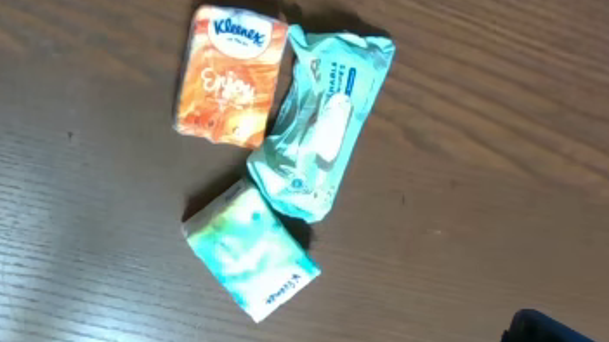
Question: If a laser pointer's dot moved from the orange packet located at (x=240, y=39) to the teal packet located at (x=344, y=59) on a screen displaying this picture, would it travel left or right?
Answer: Right.

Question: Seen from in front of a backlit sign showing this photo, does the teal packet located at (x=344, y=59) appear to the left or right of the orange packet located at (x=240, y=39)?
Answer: Right.

